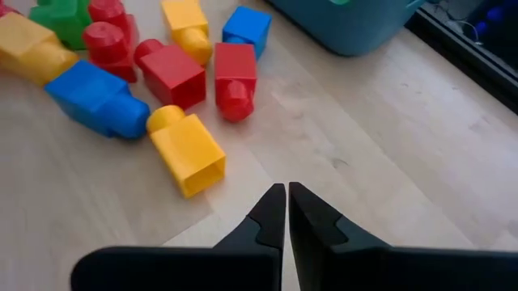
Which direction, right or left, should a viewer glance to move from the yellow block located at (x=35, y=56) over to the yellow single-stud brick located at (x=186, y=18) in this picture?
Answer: Right
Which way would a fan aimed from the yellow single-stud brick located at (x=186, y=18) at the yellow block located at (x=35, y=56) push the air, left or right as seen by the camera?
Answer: Left
